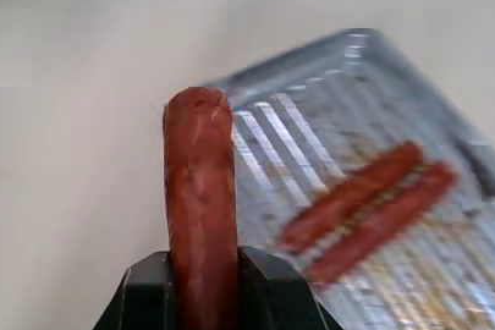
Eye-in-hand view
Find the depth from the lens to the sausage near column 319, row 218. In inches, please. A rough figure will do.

9 inches

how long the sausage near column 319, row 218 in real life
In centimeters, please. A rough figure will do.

9 centimeters

